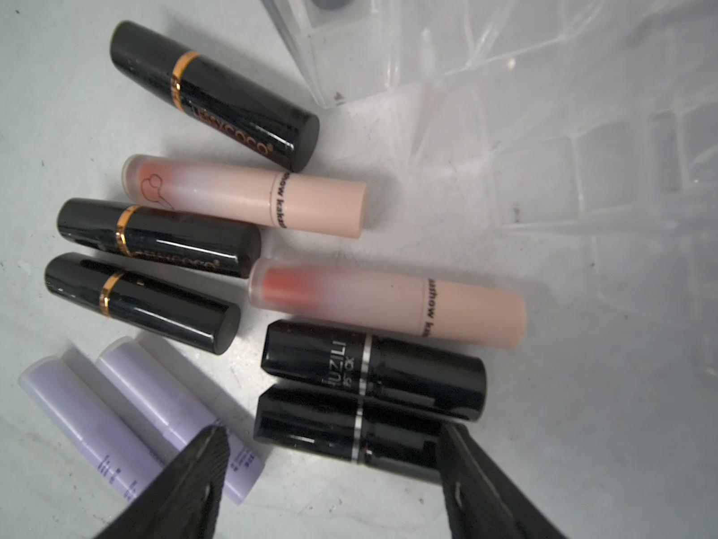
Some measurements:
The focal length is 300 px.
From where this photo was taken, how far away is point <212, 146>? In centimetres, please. 11.9 cm.
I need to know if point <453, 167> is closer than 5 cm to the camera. No.
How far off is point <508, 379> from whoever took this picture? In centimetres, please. 11.7 cm.
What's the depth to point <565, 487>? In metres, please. 0.118 m.
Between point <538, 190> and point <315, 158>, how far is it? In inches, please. 3.1 in.
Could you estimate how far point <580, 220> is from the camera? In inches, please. 4.3 in.
